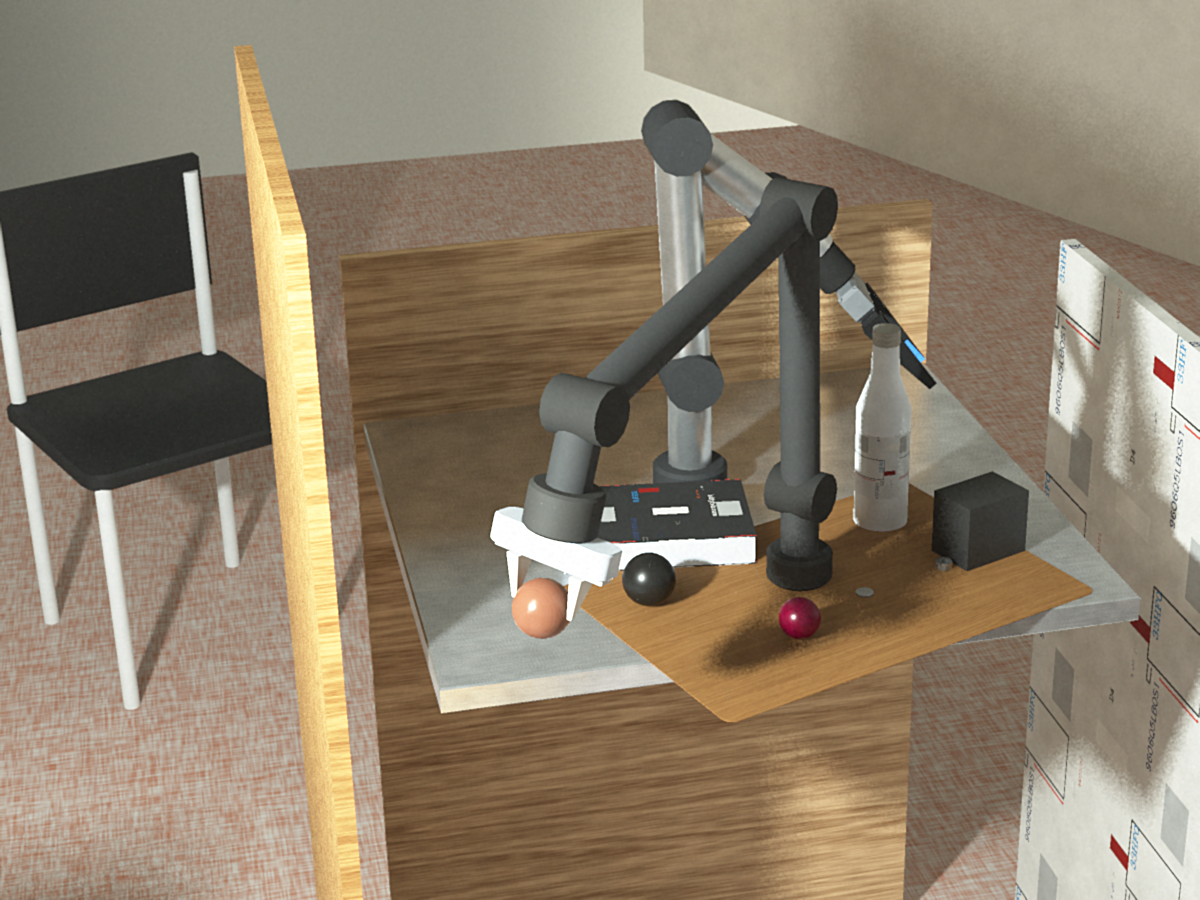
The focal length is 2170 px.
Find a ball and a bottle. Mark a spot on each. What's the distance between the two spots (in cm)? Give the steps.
Ball: pixel (648, 579), depth ≈ 223.9 cm
Bottle: pixel (883, 438), depth ≈ 236.7 cm
Offset in the image plane ≈ 29.8 cm
Depth offset = 236.7 - 223.9 = 12.8 cm
Straight-line distance = √(offset in the image plane² + depth offset²) = √(29.8² + 12.8²) = 32.4 cm
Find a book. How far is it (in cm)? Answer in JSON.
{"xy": [681, 522], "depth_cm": 237.3}
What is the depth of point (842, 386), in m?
2.785
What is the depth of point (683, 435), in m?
2.473
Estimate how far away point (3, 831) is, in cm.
352.2
